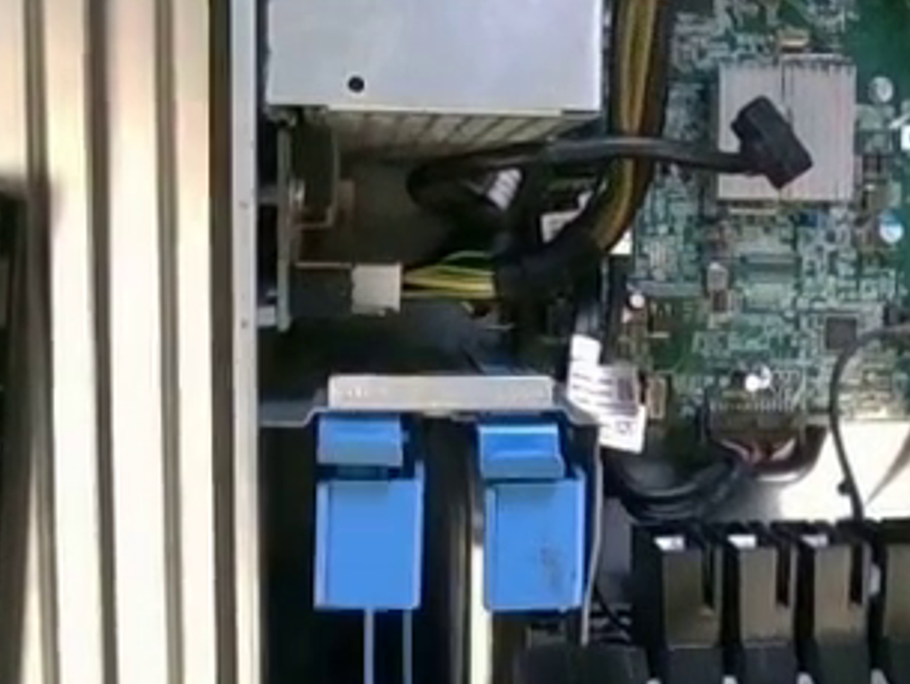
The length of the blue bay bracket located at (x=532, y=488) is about 4 cm.
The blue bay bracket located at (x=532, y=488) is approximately 2 cm in width.
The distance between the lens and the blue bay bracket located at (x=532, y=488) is 24 cm.
